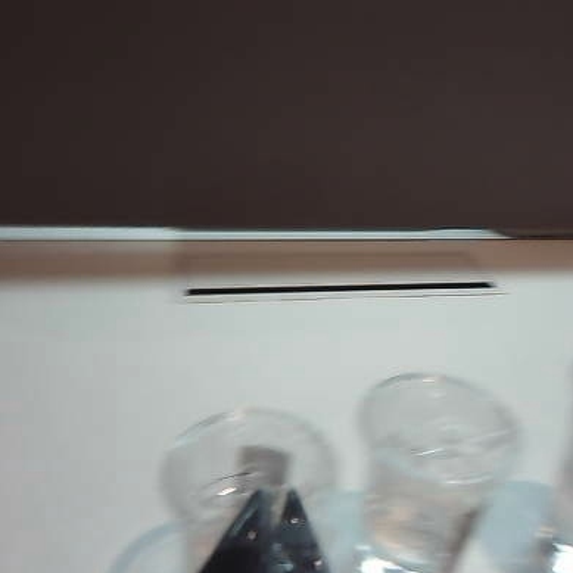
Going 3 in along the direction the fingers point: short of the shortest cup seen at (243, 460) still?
Yes.

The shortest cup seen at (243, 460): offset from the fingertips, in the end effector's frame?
4.7 cm left, 20.4 cm down and 20.4 cm forward.

